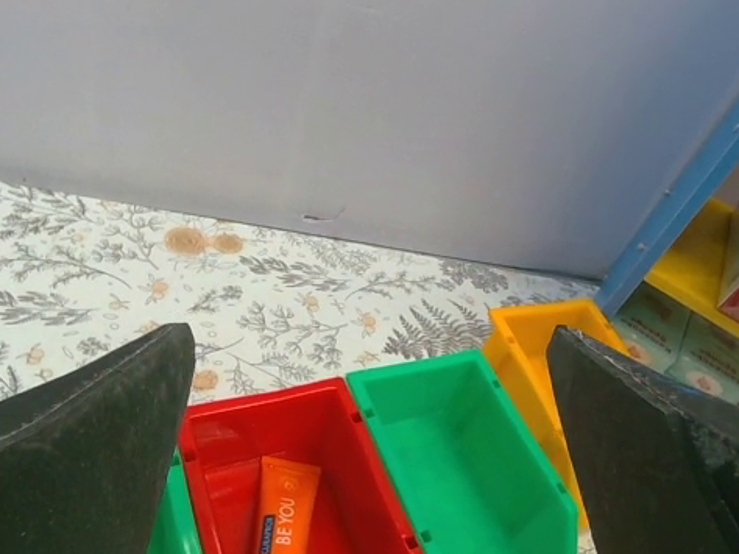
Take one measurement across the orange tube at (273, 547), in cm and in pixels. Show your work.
Physical size ≈ 3.1 cm
Edge pixels: (257, 546), (305, 550)
Apparent size = √((305 - 257)² + (550 - 546)²) = 48 px
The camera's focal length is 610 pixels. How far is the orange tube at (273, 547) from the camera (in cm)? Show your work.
Distance = focal length × physical size / apparent size = 610 × 3.1 / 48 = 39.4 cm
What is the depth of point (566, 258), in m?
0.73
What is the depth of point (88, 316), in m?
0.51
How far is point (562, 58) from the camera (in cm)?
56.5
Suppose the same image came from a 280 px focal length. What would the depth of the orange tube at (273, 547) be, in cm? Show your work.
Distance = focal length × physical size / apparent size = 280 × 3.1 / 48 = 18.1 cm
